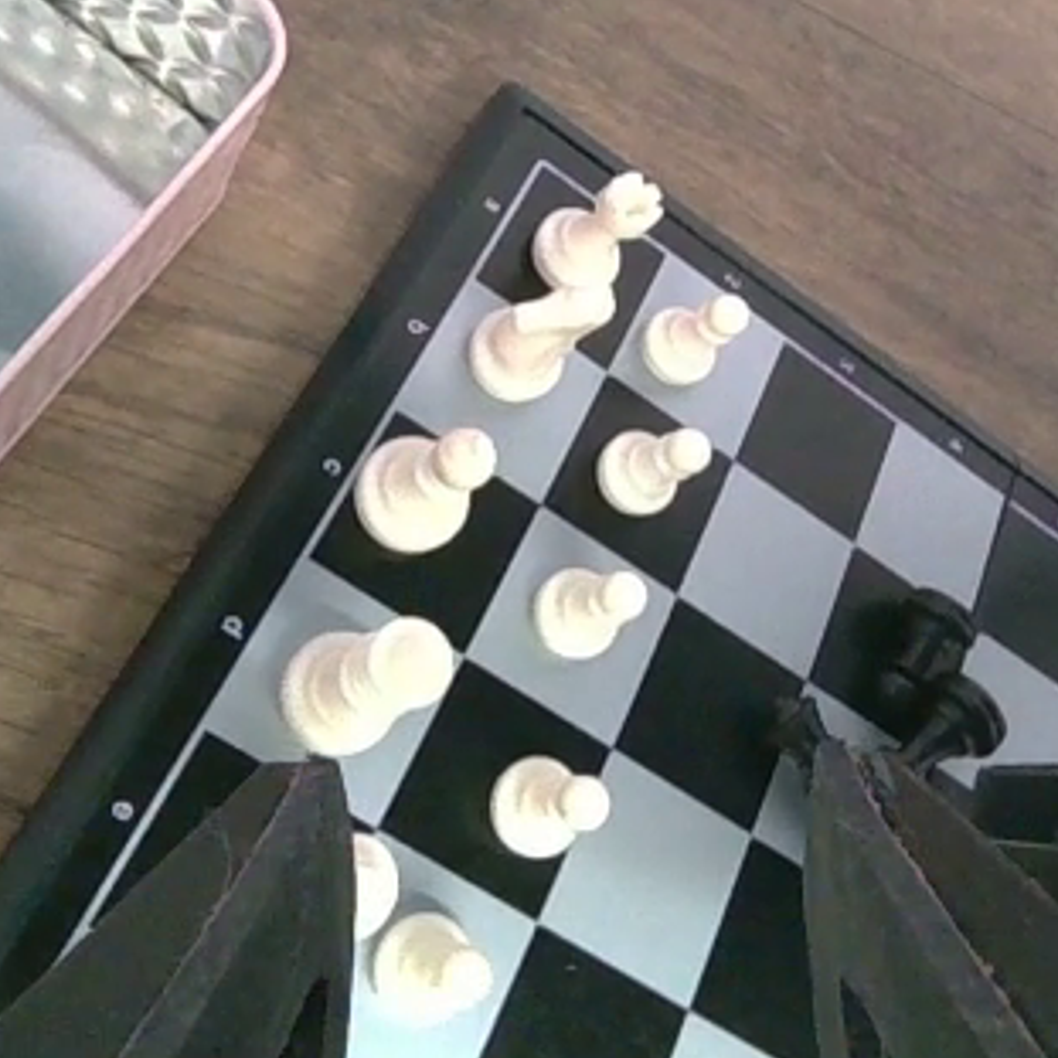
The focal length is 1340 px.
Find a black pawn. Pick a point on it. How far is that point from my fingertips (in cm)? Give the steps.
Where the fingertips would meet: pixel (583, 837), depth ≈ 9.5 cm
Black pawn: pixel (964, 722), depth ≈ 25.4 cm
Forward = object depth - fingertip depth = 25.4 - 9.5 = 15.9 cm
Right of the fingertips ≈ 7.4 cm
Down from the fingertips ≈ 3.6 cm
Total distance = sqrt(forward^2 + right^2 + down^2) = sqrt(15.9^2 + 7.4^2 + 3.6^2) = 17.9 cm
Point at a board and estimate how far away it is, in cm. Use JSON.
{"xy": [641, 1029], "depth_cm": 22.0}
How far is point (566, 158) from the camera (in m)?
0.274
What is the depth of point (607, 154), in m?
0.279
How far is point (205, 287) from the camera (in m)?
0.248
